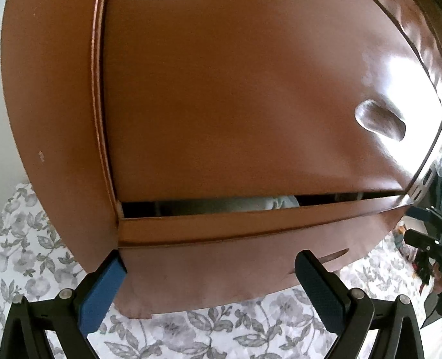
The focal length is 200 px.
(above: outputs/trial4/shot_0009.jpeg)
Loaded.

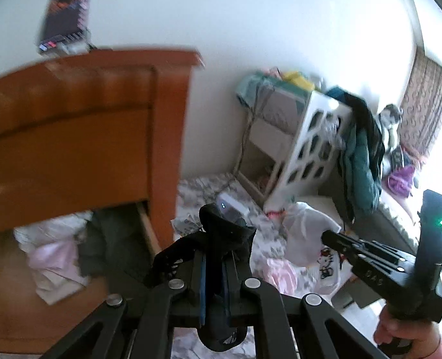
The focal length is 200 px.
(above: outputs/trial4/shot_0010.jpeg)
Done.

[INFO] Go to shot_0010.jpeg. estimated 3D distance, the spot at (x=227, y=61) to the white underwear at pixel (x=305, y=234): 601 mm
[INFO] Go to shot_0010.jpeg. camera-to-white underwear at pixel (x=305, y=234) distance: 211 mm
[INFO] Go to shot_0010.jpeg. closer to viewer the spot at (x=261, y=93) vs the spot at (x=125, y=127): the spot at (x=125, y=127)
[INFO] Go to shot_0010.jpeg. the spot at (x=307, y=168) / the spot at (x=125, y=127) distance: 724 mm
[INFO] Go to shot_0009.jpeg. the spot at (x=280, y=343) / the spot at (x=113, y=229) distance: 334 mm
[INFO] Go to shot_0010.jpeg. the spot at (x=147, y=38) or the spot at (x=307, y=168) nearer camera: the spot at (x=147, y=38)
